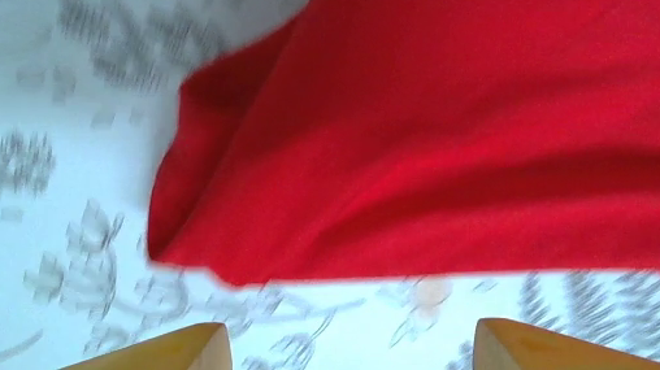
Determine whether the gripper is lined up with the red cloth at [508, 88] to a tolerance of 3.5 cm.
No
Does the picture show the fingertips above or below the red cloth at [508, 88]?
Below
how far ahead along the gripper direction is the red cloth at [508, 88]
Roughly 0.079 m
